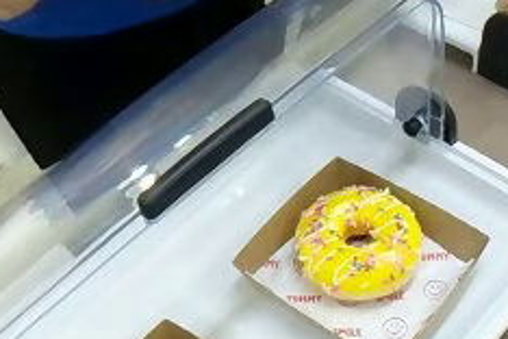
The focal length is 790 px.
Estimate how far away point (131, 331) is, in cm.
57.8
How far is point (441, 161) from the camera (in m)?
0.619
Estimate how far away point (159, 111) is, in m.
0.445
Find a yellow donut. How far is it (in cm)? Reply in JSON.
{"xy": [359, 237], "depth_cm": 58.9}
